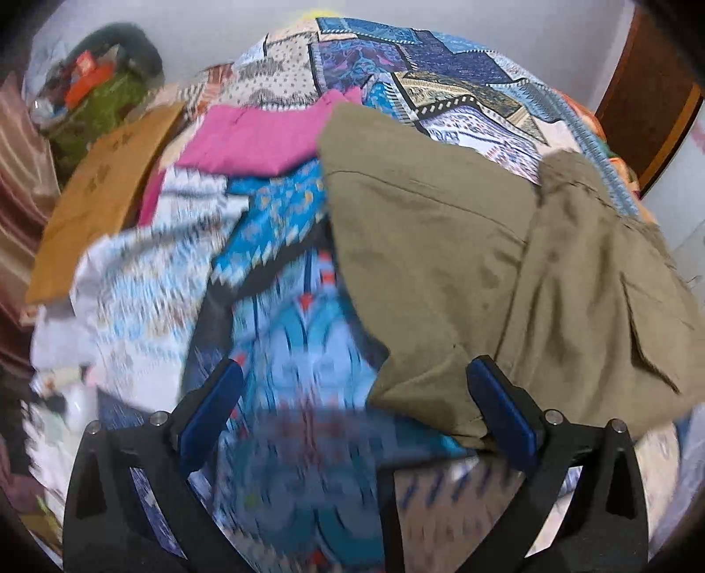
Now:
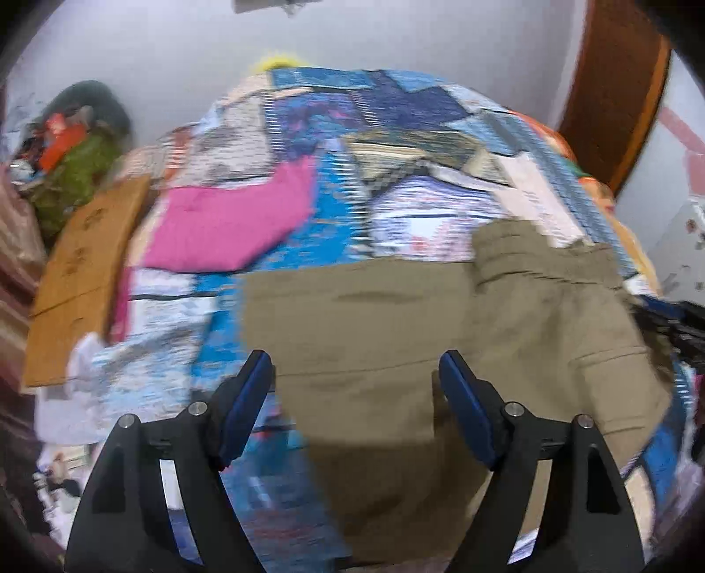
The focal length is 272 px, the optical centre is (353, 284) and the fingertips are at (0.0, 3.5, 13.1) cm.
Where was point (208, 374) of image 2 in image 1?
[235, 264]
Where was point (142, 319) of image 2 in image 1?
[168, 213]
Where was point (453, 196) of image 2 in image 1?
[500, 132]
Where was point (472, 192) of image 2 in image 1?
[516, 136]
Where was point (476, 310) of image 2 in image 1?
[540, 215]
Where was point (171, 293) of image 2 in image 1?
[204, 191]
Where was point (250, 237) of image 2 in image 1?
[291, 147]
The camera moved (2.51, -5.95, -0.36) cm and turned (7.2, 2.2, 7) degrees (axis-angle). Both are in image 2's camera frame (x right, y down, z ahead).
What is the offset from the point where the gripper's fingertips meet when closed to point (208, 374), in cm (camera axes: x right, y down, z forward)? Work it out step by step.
Match in image 1: (235, 264)
Lens distortion: too large to triangulate
Estimated depth: about 21.3 cm
Right of the camera: about -13.3 cm
Down from the camera: about 8.3 cm
Offset = (right, down, depth) - fingertips = (-13.3, 8.3, 21.3) - (0.0, 3.5, 13.1) = (-13.3, 4.8, 8.2) cm
If I closed now, would that point be between the fingertips? no
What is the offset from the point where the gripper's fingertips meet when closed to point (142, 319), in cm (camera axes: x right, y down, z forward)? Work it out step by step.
Match in image 1: (168, 213)
Lens distortion: too large to triangulate
Estimated depth: about 23.3 cm
Right of the camera: about -23.6 cm
Down from the camera: about 3.9 cm
Offset = (right, down, depth) - fingertips = (-23.6, 3.9, 23.3) - (0.0, 3.5, 13.1) = (-23.6, 0.4, 10.2) cm
If I closed now, would that point be between the fingertips? no
